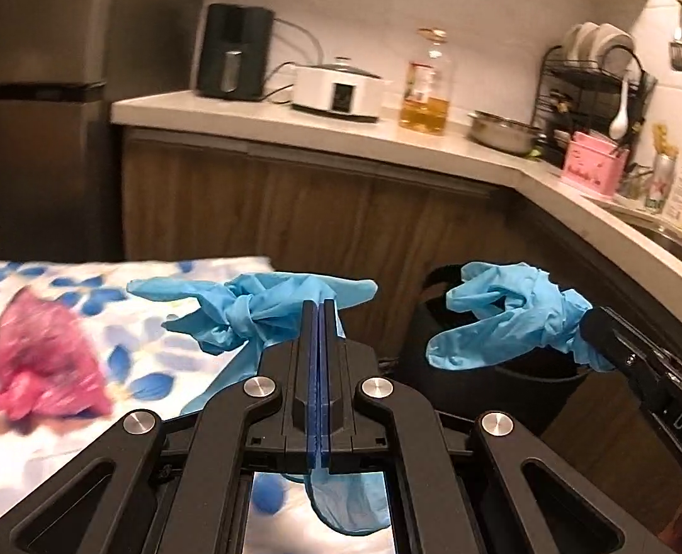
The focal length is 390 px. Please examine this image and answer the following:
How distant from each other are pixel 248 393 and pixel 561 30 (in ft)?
5.63

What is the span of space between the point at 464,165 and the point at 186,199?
0.67 meters

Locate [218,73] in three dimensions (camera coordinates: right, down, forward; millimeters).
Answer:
(-351, -577, 949)

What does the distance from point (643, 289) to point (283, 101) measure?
1.16 meters

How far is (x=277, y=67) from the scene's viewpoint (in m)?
1.13

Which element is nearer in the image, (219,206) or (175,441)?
(175,441)

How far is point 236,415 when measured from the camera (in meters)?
0.07

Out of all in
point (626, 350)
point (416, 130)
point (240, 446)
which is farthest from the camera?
point (416, 130)

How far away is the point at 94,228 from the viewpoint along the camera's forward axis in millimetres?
768

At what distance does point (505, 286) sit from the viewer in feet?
0.66

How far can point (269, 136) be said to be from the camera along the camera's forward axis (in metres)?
0.79

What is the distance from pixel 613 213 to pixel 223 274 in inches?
34.56

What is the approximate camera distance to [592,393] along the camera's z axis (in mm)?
528

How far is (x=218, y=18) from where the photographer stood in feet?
2.95

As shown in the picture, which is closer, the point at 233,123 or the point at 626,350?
the point at 626,350

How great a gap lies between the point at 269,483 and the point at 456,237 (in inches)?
31.77

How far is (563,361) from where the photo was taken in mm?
414

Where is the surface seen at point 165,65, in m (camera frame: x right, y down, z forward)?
(-0.527, -0.617, 0.931)

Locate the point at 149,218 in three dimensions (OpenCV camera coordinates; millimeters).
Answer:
(-485, -136, 881)

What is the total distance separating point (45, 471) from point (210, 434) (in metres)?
0.24

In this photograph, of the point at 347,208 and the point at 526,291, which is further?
the point at 347,208

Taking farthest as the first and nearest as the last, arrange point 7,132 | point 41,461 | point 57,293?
point 7,132, point 57,293, point 41,461

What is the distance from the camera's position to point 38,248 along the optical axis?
2.517 ft
